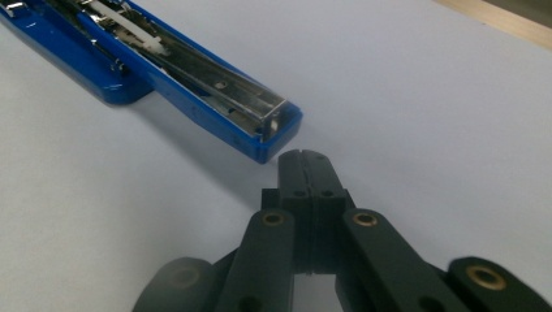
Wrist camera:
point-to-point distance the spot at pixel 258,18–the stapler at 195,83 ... 4.5 inches.
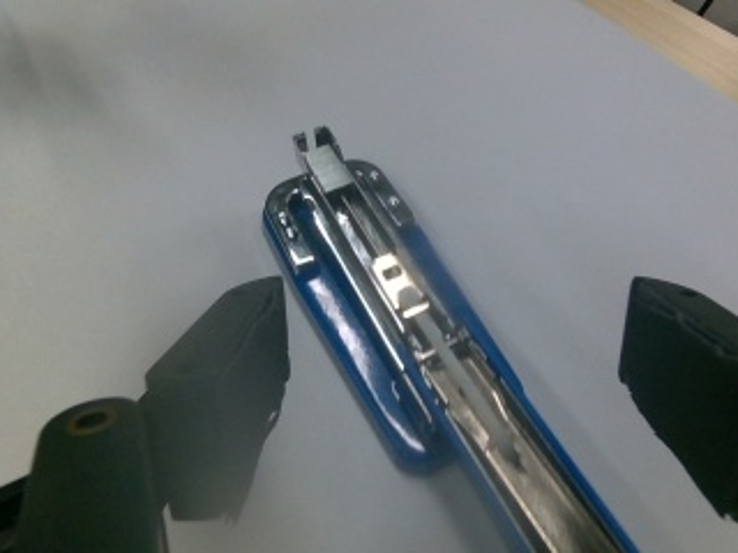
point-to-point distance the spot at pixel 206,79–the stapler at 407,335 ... 8.6 inches.
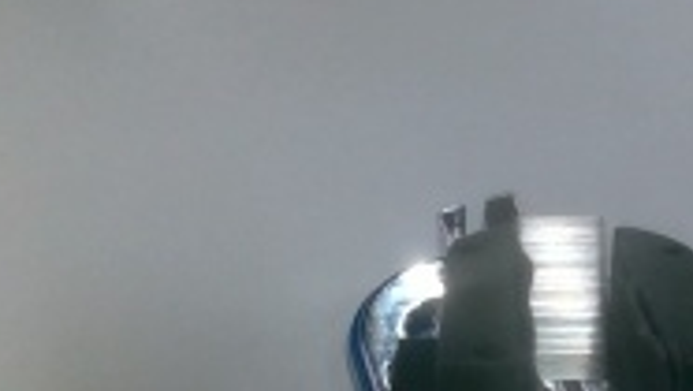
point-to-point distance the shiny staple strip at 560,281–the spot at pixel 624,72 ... 5.3 inches.
